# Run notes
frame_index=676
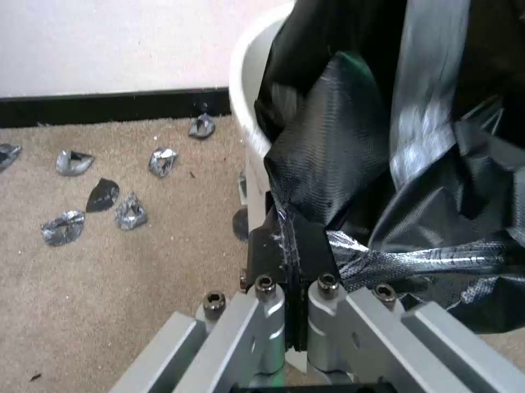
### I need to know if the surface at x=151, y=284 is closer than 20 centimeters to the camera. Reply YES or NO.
NO.

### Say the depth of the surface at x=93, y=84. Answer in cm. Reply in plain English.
In this image, the depth of the surface at x=93, y=84 is roughly 54 centimeters.

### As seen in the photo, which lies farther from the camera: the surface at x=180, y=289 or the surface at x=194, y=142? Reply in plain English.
In this photo, of the surface at x=180, y=289 and the surface at x=194, y=142, the more distant one is the surface at x=194, y=142.

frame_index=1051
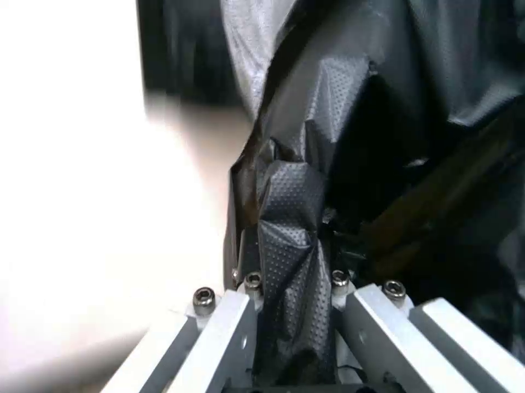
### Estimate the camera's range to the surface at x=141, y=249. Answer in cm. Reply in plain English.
The camera depth at the surface at x=141, y=249 is 43 centimeters.

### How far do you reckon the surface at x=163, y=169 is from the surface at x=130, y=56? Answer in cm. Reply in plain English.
The distance of the surface at x=163, y=169 from the surface at x=130, y=56 is about 13 centimeters.

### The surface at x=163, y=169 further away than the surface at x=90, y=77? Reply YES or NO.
YES.

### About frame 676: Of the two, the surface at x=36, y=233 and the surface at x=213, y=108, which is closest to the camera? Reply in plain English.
Depth-wise, of the surface at x=36, y=233 and the surface at x=213, y=108, the nearer is the surface at x=36, y=233.

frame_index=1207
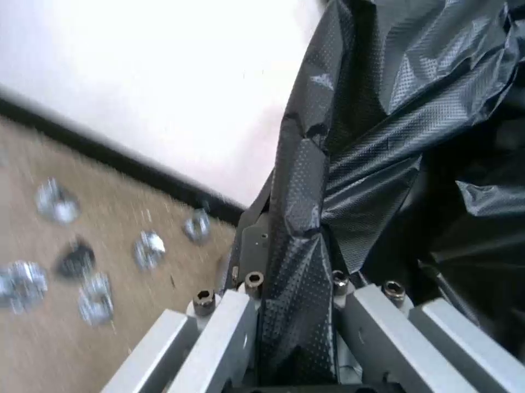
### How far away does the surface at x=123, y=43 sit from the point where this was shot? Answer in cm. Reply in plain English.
The surface at x=123, y=43 sits 41 centimeters from the camera.

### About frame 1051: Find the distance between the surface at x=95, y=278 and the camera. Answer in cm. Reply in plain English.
Looking through the camera, the surface at x=95, y=278 is about 41 centimeters away.

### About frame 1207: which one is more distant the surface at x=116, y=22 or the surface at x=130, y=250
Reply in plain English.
Between the surface at x=130, y=250 and the surface at x=116, y=22, the one that lies farther from the camera is the surface at x=130, y=250.

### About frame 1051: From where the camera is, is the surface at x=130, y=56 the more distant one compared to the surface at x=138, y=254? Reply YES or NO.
NO.

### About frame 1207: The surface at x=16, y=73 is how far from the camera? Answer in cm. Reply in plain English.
The z-distance from the camera to the surface at x=16, y=73 is 45 centimeters.

